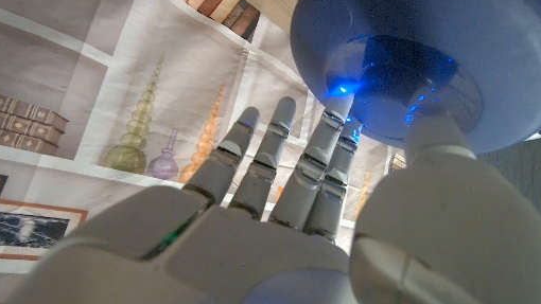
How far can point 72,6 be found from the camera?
407 mm

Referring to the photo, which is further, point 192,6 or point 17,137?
point 192,6

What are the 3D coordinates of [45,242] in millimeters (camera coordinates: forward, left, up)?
(380, 319, -121)

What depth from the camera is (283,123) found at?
146 mm

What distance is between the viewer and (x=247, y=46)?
544mm

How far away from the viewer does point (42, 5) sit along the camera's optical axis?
394 mm

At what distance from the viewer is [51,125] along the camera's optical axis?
1.281 feet

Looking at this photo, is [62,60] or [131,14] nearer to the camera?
[62,60]

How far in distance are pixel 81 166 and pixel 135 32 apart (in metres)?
0.221

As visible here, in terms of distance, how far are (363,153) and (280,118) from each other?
0.596 meters

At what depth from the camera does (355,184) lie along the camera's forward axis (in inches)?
25.83

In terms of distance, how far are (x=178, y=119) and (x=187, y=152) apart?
5.8cm

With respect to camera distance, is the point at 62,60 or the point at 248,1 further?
the point at 248,1

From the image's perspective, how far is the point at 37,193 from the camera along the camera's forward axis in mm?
381

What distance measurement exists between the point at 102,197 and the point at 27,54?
206 mm

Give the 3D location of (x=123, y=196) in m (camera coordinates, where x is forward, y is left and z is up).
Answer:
(0.423, 0.238, -0.070)

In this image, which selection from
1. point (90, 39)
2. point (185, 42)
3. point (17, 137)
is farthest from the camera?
point (185, 42)

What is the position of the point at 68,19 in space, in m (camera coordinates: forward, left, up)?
(0.404, 0.295, 0.180)

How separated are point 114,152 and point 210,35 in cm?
26.8

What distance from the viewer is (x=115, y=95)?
1.412 feet

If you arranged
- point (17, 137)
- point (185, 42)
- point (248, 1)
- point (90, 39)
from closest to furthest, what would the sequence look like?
point (17, 137) → point (90, 39) → point (185, 42) → point (248, 1)

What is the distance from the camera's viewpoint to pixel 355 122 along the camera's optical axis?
142 mm

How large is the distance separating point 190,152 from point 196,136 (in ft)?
0.101
